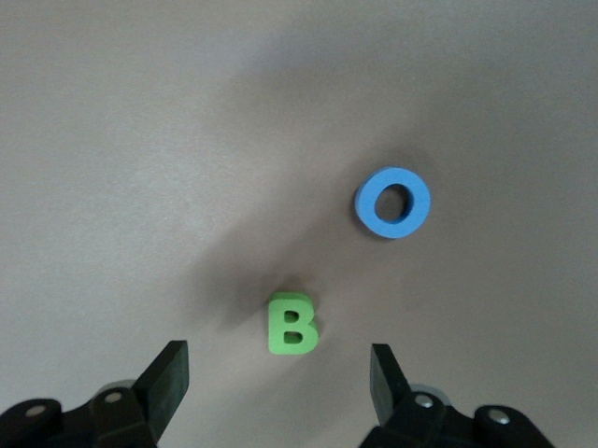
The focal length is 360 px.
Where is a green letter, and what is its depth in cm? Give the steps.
Position in the image: (291, 326)
Endpoints: (293, 292), (293, 354)
Span in the image = 354 - 292 = 62 px
Real span ≈ 3.3 cm
Distance from the camera = focal length * real span / span in the image = 360 * 3.3 / 62 = 19.2 cm
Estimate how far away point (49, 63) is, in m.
0.15
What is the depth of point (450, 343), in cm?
19.4
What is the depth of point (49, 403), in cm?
10.3
